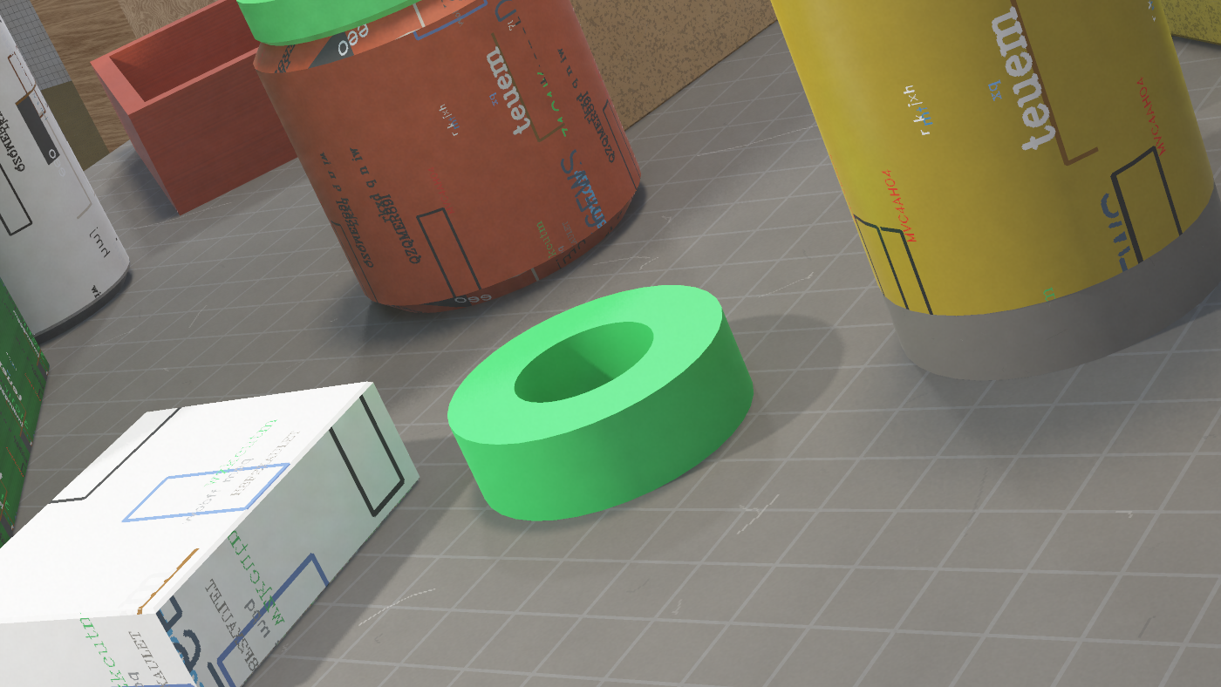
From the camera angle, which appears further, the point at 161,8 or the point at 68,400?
the point at 161,8

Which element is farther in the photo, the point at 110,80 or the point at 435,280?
the point at 110,80

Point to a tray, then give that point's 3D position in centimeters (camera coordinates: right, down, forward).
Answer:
(201, 114), at (-14.3, -8.0, 74.6)

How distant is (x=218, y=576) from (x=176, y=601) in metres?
0.01

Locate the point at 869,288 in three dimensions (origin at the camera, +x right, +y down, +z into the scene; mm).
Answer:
(58, -12, 476)

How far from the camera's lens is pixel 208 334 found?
626mm

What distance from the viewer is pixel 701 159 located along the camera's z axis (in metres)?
0.59

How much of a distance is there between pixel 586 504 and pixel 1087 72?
13.0 cm

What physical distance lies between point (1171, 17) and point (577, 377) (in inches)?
7.19

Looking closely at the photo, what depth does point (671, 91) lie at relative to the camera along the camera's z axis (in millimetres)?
653

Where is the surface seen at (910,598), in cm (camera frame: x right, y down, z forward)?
(5.1, 4.3, 36.0)

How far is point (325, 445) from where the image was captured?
1.485ft

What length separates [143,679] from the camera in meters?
0.42

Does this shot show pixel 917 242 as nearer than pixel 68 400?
Yes

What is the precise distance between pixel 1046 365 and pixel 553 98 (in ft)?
0.60

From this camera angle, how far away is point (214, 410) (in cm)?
48.9

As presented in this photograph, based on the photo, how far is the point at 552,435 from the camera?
0.43 meters

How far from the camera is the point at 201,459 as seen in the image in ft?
1.53
